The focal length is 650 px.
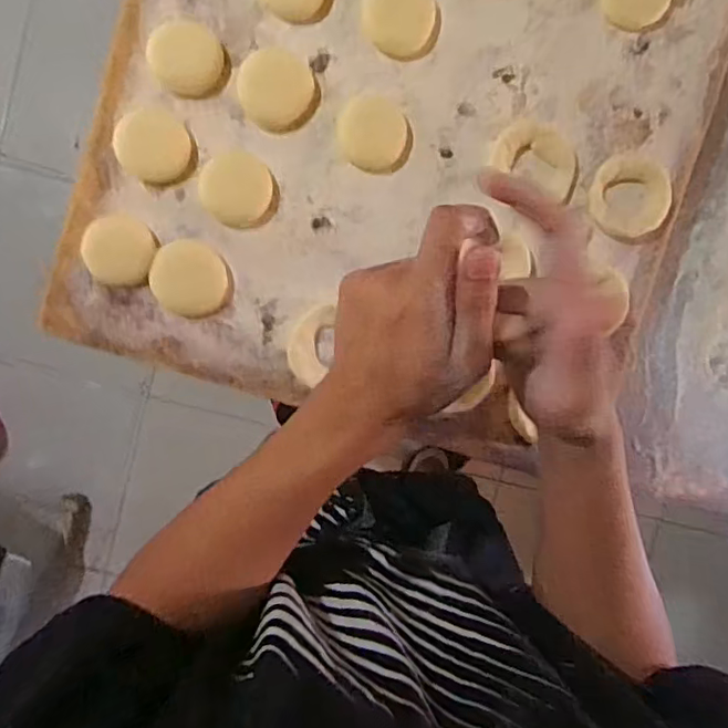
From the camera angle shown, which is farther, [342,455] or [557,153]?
[557,153]

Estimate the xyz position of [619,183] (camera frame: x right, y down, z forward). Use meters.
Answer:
(0.191, -0.135, 0.488)

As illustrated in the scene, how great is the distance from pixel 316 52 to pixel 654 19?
0.248 m

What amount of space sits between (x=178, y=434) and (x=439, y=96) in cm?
84.9

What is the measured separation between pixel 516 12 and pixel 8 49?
147.6 centimetres

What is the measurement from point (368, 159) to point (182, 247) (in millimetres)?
148

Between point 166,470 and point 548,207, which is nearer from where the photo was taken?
point 548,207

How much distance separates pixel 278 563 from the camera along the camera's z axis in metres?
0.421

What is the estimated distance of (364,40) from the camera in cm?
46.1

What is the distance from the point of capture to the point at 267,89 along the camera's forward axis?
0.461 meters

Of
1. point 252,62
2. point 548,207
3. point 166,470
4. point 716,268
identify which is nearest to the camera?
point 548,207

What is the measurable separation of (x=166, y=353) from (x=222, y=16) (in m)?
0.240

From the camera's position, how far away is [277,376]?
0.485 metres

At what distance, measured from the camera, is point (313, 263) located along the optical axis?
1.563ft

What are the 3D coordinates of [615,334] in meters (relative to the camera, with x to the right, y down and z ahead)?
(0.194, -0.023, 0.504)

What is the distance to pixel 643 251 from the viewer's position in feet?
1.633

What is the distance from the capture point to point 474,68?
18.70 inches

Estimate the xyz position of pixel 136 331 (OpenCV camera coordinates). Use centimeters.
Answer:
(-16.4, -2.4, 47.1)

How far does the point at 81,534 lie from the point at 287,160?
1156mm

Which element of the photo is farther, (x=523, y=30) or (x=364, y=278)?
(x=523, y=30)

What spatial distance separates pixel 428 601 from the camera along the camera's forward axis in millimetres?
421

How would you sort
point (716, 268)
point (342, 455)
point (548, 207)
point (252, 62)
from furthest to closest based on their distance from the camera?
point (716, 268)
point (252, 62)
point (342, 455)
point (548, 207)

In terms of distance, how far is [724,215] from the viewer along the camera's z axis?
547 millimetres
